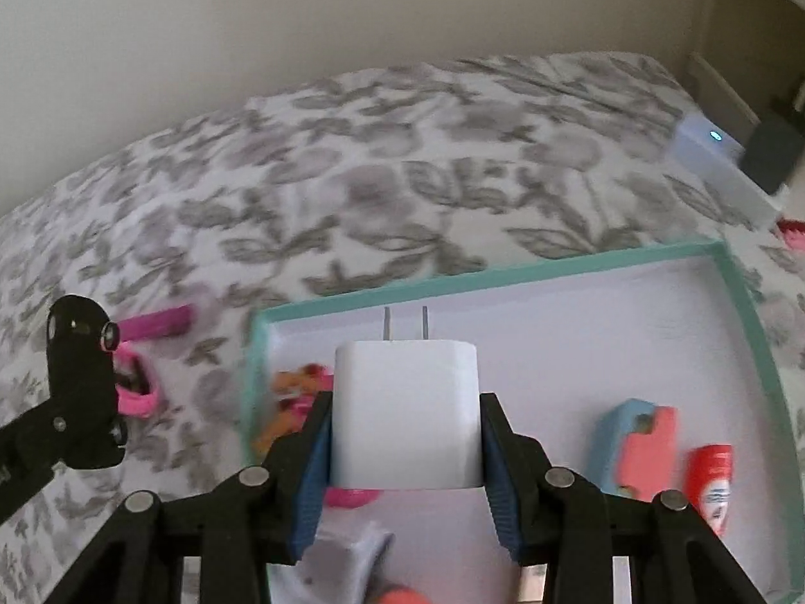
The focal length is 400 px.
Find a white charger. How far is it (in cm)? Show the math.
Location: (406, 398)
Edges: (333, 398), (478, 398)
Apparent span = 478 - 333 = 145 px
True span: about 3.9 cm
Distance = focal length * true span / apparent span = 400 * 3.9 / 145 = 10.8 cm
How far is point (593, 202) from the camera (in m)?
0.256
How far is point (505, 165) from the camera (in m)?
0.281
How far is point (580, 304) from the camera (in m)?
0.218
